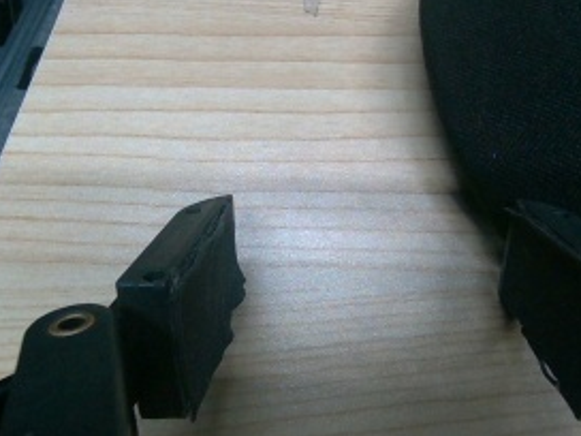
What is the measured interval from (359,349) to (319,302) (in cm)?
1.6

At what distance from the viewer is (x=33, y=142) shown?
0.143m

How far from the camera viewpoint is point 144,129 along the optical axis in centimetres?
14.5

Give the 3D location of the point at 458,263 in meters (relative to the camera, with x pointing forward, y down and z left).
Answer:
(0.129, 0.013, -0.048)

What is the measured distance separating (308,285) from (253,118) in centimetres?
5.6

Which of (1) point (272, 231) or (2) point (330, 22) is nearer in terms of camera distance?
(1) point (272, 231)

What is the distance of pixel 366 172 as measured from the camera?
0.141m

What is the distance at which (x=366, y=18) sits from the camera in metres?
0.166

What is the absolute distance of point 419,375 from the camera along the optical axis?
0.117m

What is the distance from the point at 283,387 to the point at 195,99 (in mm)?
91

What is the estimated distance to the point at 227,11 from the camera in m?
0.164

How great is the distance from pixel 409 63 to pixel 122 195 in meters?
0.103

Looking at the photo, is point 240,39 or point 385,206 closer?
point 385,206

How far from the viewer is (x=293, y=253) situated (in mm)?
132

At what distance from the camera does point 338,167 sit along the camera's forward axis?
0.466ft

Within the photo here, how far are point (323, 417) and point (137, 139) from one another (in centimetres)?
9.5

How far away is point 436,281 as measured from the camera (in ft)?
0.417

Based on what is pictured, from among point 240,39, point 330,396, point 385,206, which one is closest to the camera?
point 330,396

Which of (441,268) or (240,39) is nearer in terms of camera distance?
(441,268)

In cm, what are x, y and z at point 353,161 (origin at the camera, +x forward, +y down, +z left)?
(14.3, -1.8, -2.0)

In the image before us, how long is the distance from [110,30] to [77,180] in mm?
57

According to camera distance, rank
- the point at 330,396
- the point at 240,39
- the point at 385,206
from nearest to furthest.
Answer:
the point at 330,396
the point at 385,206
the point at 240,39

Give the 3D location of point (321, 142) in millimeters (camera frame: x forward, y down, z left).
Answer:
(145, -24, -10)
